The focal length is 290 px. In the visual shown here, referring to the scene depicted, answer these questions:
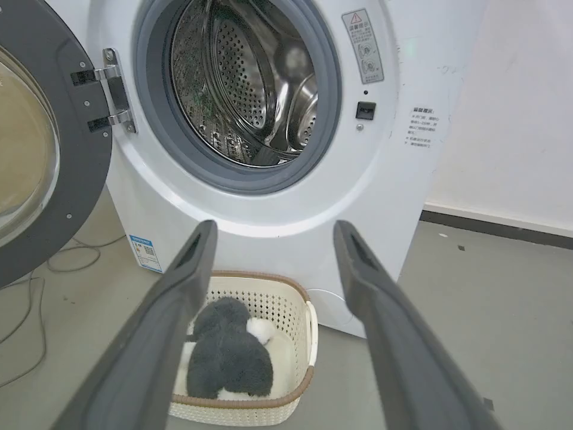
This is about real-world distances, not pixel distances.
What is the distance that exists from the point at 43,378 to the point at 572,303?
121.5 cm

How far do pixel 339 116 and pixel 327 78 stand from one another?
0.05m

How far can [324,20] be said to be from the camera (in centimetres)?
34.1

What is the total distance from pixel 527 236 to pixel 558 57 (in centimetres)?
49.5

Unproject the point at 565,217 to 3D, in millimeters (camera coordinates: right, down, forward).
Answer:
(787, 6, 837)

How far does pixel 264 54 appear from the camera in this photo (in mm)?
739

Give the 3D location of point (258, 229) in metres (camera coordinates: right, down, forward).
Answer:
(-0.052, 0.026, 0.549)

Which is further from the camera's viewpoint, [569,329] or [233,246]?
[569,329]

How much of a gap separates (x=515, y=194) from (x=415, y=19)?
76.7 cm

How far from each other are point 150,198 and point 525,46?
90.3cm

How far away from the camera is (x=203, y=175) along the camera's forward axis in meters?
0.53

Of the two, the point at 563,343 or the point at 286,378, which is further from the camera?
the point at 563,343

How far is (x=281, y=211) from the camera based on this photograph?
51.7cm

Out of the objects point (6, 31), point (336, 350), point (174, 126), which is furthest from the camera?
point (336, 350)

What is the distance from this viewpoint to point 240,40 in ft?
2.44

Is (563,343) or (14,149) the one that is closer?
(14,149)

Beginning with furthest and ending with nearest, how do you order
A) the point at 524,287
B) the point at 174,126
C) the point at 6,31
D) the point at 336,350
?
the point at 524,287 > the point at 336,350 > the point at 174,126 > the point at 6,31

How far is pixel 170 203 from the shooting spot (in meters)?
0.58

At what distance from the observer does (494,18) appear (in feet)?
2.16

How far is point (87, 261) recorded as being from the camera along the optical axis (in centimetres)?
82.4

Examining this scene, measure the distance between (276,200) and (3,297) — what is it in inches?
30.92

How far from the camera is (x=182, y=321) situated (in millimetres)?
76

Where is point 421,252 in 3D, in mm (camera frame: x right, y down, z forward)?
(394, 111, 873)
